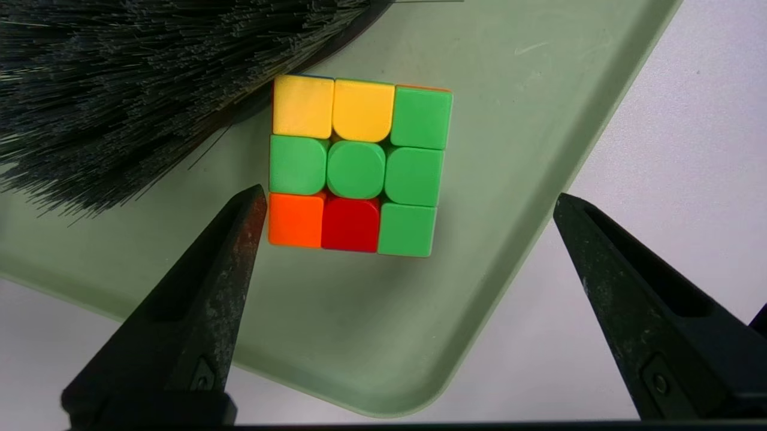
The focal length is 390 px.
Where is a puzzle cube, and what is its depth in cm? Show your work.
Position in the image: (358, 164)
Endpoints: (269, 158), (441, 173)
Apparent size = sqrt((441 - 269)^2 + (173 - 158)^2) = 173 px
Real size ≈ 5.4 cm
Depth = focal length * real size / apparent size = 390 * 5.4 / 173 = 12.2 cm
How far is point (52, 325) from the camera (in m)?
0.20
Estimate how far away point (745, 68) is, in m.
0.17
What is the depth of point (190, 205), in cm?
18.0
